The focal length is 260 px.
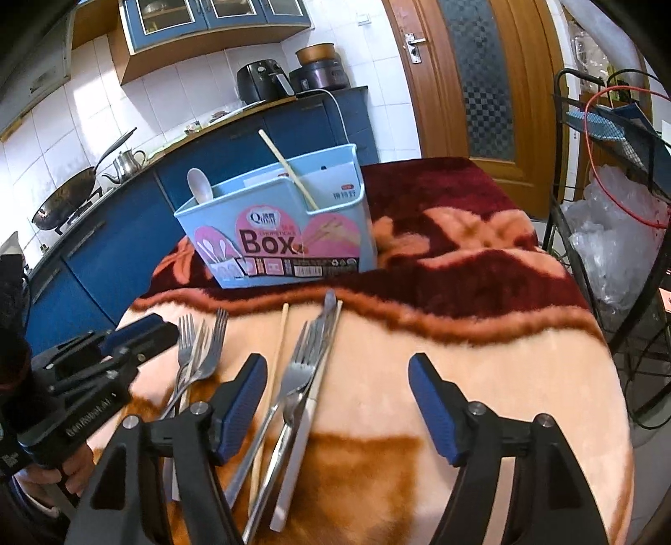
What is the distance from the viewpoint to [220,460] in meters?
0.061

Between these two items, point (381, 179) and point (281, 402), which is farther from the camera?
point (381, 179)

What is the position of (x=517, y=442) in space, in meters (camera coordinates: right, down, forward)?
(0.060, 0.051, 0.059)

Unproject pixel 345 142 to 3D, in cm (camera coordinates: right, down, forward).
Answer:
(4.8, -77.9, 119.0)

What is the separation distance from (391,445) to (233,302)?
0.204m

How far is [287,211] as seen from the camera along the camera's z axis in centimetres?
20.0

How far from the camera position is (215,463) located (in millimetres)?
61

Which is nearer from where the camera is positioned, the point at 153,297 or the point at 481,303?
the point at 481,303

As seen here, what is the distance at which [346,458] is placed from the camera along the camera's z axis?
0.404 ft

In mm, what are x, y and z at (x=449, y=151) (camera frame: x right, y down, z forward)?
(602, -742, 1130)

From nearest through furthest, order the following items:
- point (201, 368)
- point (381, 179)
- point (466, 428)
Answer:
point (466, 428) → point (201, 368) → point (381, 179)

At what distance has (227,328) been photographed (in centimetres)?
22.6

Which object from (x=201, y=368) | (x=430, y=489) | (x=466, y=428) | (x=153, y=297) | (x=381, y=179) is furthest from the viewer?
(x=381, y=179)

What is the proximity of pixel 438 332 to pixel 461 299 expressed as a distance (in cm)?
3.6

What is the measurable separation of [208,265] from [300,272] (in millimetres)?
113

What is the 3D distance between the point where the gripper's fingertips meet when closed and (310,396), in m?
0.042

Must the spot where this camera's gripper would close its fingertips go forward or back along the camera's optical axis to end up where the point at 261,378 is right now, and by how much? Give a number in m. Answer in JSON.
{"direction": "back", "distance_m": 0.019}

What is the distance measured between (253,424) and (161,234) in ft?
2.439

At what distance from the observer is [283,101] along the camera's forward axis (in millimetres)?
792

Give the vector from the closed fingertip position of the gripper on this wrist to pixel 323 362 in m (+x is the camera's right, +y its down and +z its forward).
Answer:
(-0.009, 0.012, 0.043)

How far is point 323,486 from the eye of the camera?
0.369 ft

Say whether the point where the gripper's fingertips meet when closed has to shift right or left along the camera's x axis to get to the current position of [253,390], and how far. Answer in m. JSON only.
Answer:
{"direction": "left", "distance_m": 0.036}

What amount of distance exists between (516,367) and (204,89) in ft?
5.262

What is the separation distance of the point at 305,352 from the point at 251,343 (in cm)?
5.6

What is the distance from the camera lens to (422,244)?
0.854 feet

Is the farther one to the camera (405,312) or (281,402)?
(405,312)

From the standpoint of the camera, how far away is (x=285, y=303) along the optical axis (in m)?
0.225
